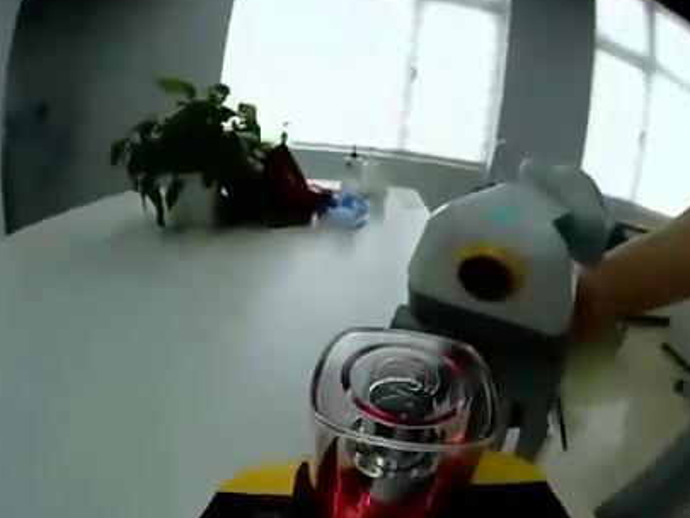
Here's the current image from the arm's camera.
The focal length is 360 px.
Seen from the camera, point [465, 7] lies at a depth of 185 centimeters.
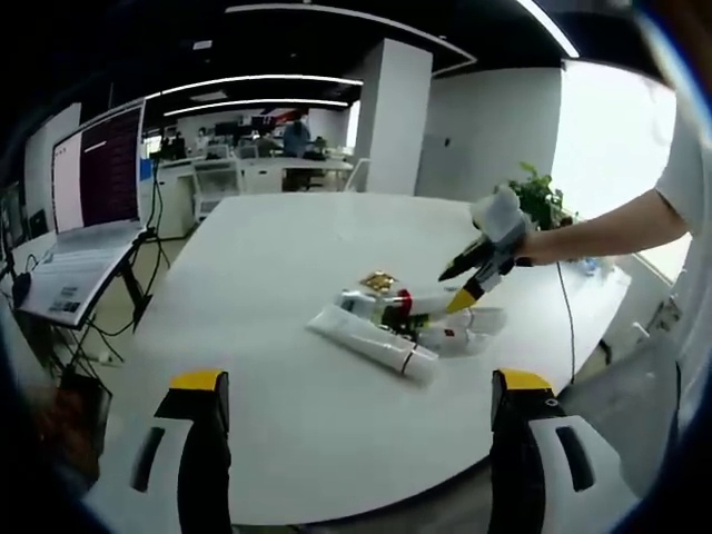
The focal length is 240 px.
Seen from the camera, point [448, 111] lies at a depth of 288 centimeters.
